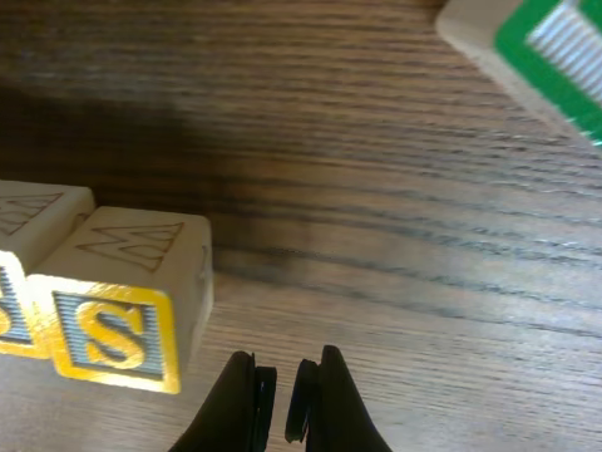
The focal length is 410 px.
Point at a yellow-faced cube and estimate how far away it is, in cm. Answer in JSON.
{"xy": [121, 286], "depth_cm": 7.9}
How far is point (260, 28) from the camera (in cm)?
8.0
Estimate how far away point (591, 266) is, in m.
0.10
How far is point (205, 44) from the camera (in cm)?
8.3
